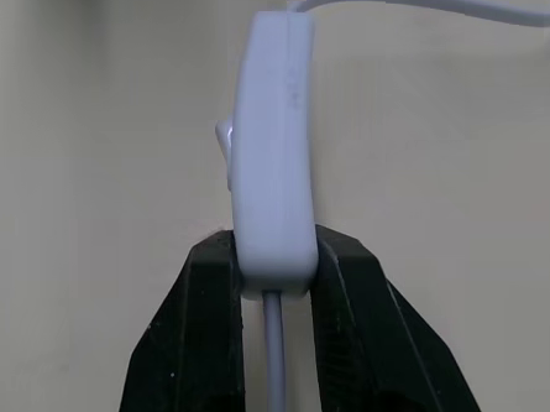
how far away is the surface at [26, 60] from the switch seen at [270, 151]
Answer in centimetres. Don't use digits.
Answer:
twelve centimetres
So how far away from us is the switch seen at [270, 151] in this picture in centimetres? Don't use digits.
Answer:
nine centimetres
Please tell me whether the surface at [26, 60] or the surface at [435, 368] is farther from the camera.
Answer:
the surface at [26, 60]
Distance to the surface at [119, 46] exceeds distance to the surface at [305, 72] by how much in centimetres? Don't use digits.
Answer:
seven centimetres
